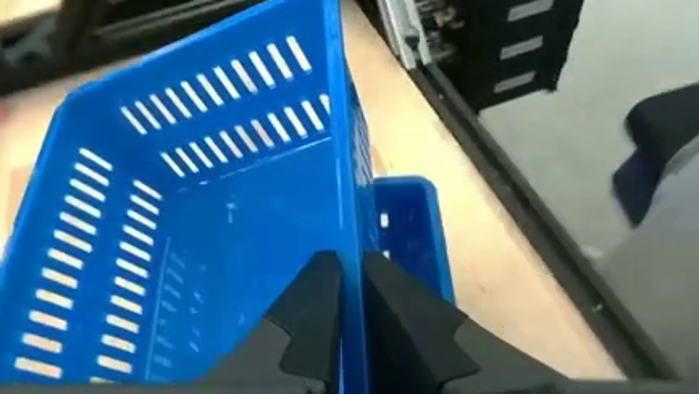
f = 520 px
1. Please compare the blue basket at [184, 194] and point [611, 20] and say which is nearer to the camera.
It looks like the blue basket at [184, 194] is nearer.
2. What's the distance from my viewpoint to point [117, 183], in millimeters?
I'd say 203 millimeters.
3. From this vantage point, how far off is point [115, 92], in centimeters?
The depth is 19.3 centimeters.
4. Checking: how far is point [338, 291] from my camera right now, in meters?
About 0.085 meters from the camera.
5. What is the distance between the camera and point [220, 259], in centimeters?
Roughly 20.1 centimeters from the viewpoint.
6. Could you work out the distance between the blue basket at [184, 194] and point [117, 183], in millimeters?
I'd say 30 millimeters.
